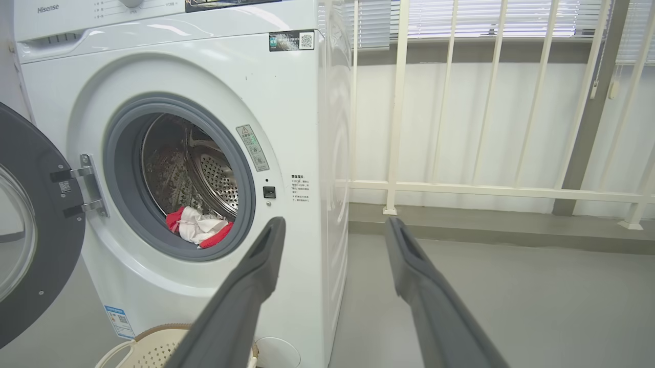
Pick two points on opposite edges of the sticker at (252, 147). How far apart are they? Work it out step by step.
True size ≈ 8.1 cm
Edges: (242, 125), (264, 170)
Size in the image = sqrt((264 - 242)^2 + (170 - 125)^2) = 50 px
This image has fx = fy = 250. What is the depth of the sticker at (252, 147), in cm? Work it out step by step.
Depth = focal length * true size / size in the image = 250 * 8.1 / 50 = 40.5 cm
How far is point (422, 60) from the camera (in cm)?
109.2
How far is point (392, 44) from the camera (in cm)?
108.8
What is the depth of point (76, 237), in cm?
47.2
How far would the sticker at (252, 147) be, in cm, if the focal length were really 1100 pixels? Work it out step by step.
Depth = focal length * true size / size in the image = 1100 * 8.1 / 50 = 178.2 cm
